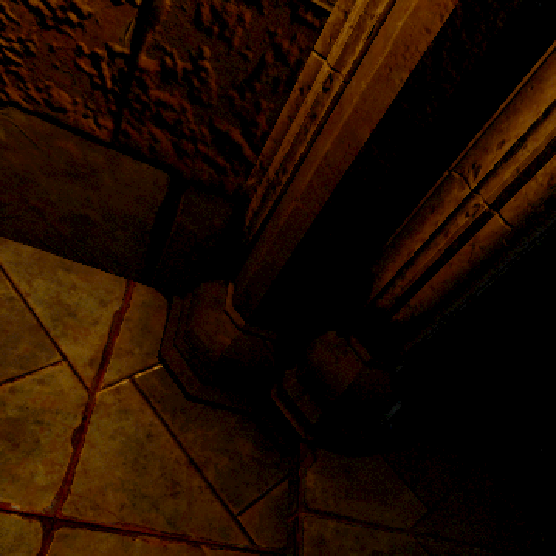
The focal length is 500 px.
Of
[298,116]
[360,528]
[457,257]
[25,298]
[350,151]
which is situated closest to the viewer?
[350,151]

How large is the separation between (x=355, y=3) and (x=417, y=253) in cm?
64

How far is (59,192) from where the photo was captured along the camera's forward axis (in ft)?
5.66

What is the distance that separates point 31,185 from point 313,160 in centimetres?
97

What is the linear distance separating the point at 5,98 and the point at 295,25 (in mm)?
847

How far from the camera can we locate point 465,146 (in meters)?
1.24

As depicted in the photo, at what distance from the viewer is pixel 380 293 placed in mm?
1529

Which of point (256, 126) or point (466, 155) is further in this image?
point (256, 126)

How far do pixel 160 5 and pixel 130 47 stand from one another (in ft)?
0.45

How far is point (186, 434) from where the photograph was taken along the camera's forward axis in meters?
1.66

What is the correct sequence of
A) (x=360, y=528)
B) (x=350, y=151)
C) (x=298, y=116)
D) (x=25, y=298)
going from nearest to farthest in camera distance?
(x=350, y=151)
(x=298, y=116)
(x=360, y=528)
(x=25, y=298)

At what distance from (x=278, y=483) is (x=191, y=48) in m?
1.37

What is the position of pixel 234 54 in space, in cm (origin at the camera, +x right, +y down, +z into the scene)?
(-11, -58, 139)

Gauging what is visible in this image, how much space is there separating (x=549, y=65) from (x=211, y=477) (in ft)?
4.80

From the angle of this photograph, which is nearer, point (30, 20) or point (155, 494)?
point (30, 20)

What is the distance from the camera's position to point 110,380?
1674 millimetres

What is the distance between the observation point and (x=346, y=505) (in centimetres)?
161

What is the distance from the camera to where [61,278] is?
6.11 feet

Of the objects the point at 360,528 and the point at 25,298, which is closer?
the point at 360,528

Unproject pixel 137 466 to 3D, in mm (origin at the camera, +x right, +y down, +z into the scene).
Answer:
(-435, 595, 1515)

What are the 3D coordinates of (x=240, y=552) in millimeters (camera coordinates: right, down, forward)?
(-112, 857, 1467)

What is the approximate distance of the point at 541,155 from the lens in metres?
1.14

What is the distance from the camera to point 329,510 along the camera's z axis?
1.58 m
